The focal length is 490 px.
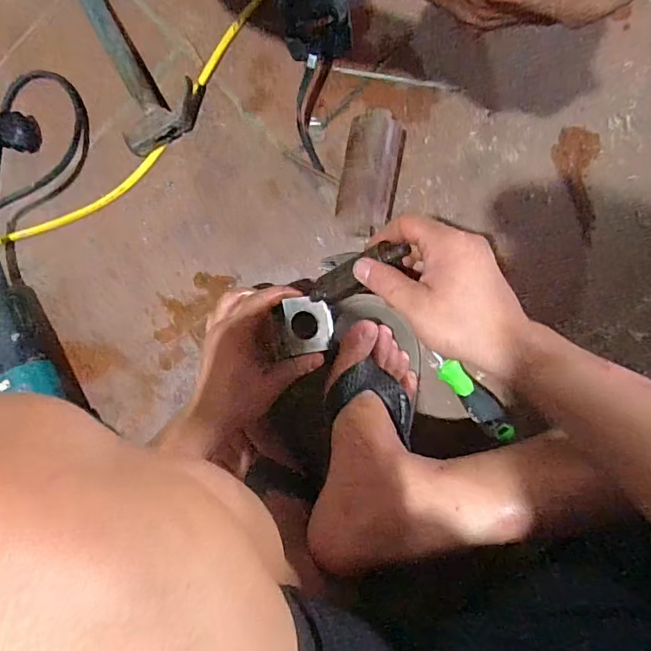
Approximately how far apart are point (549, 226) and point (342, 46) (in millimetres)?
310

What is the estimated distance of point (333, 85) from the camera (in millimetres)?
582

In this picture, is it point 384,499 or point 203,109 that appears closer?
point 384,499

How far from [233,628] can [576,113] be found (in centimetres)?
60.1

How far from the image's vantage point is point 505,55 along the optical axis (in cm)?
55.5

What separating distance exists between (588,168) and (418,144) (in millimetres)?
192

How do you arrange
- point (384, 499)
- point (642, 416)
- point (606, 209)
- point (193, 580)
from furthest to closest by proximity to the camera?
1. point (606, 209)
2. point (384, 499)
3. point (642, 416)
4. point (193, 580)

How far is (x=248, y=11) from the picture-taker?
594mm

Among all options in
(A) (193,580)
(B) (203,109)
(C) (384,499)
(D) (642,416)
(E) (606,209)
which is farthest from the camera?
(B) (203,109)

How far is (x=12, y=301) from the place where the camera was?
1.946ft

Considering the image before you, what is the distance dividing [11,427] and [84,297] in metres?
0.507

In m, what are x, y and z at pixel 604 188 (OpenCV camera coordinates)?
(0.312, -0.153, 0.544)

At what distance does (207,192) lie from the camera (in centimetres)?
60.5

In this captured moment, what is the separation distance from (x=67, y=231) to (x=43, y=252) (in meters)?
0.043

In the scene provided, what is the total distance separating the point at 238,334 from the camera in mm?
477

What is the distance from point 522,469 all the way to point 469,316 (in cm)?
15.3

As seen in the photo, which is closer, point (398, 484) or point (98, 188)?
point (398, 484)

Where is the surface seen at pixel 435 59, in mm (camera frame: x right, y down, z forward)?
(130, -313, 572)

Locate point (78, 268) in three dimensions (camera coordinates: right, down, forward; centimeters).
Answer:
(-31.8, -7.3, 62.7)

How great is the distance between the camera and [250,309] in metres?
0.487

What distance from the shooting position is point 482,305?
0.350 meters

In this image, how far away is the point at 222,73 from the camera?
0.604 meters

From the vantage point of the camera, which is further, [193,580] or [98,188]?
[98,188]
